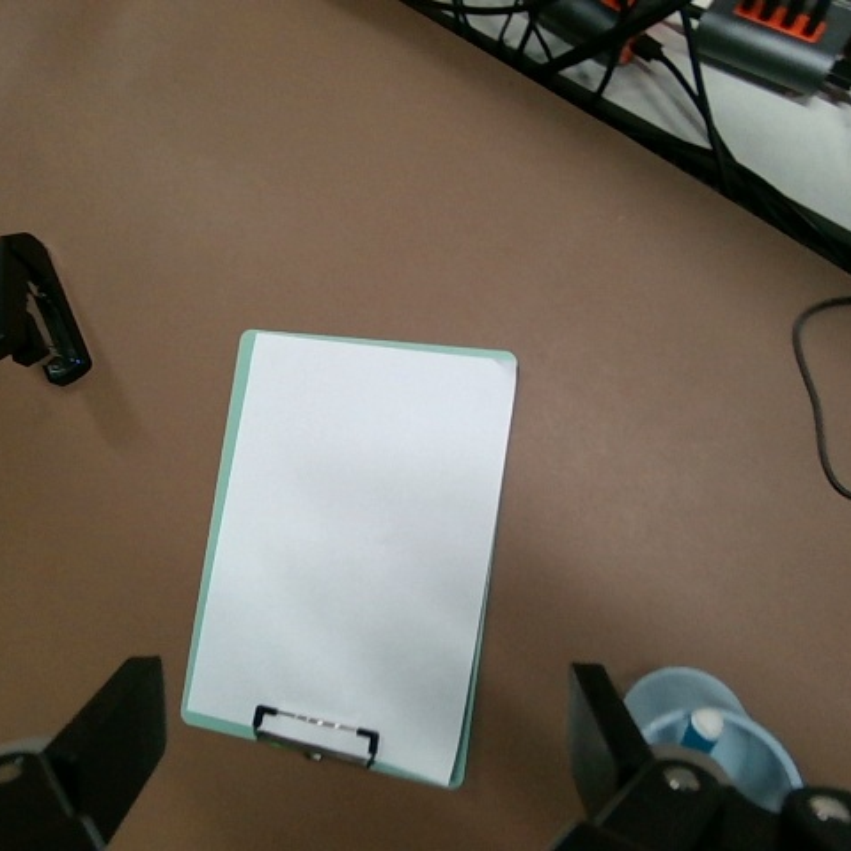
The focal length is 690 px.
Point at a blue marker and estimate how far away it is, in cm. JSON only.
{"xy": [706, 729], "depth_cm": 33.0}
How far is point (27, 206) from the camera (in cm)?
61.9
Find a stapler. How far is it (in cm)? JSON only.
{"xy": [22, 311], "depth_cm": 53.3}
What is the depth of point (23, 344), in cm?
52.5
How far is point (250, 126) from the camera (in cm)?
57.3
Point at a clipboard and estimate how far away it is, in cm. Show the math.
Location: (357, 550)
Edge pixels: (320, 759), (376, 341)
Span in the image = √((376 − 320)² + (759 − 341)²) = 422 px
True span ≈ 30.7 cm
Distance from the camera = focal length × true span ÷ span in the image = 690 × 30.7 ÷ 422 = 50.2 cm
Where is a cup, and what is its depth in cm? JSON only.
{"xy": [745, 761], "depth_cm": 39.2}
